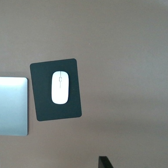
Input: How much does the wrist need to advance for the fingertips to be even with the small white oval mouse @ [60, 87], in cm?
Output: Roughly 42.1cm ahead of the tips.
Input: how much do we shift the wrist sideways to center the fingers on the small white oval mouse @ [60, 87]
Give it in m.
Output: For the small white oval mouse @ [60, 87]: 0.013m to the right.
